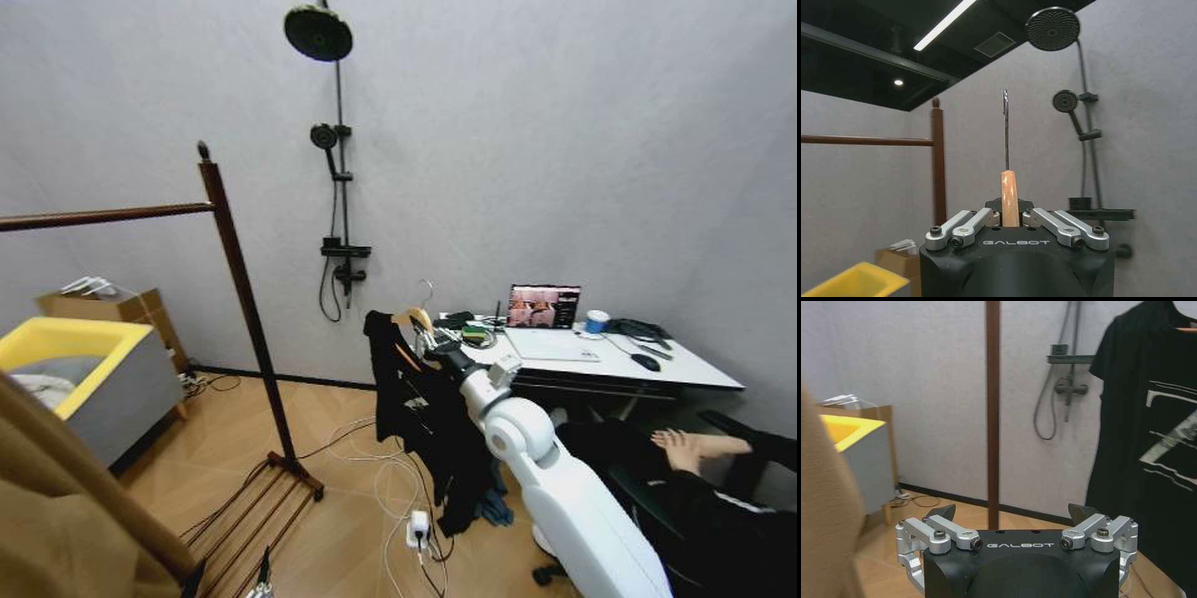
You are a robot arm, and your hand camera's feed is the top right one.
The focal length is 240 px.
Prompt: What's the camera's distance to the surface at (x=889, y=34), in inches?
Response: Close to 158.5 inches.

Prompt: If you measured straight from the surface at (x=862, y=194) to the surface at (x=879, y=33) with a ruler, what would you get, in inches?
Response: I get 118.6 inches.

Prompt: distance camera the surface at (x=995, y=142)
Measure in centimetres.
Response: About 170.1 centimetres from the camera.

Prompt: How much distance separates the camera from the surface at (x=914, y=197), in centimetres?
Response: About 248.2 centimetres from the camera.

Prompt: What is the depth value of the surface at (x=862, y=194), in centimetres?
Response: That's 219.8 centimetres.

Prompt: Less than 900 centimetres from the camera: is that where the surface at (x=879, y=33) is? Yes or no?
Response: Yes.

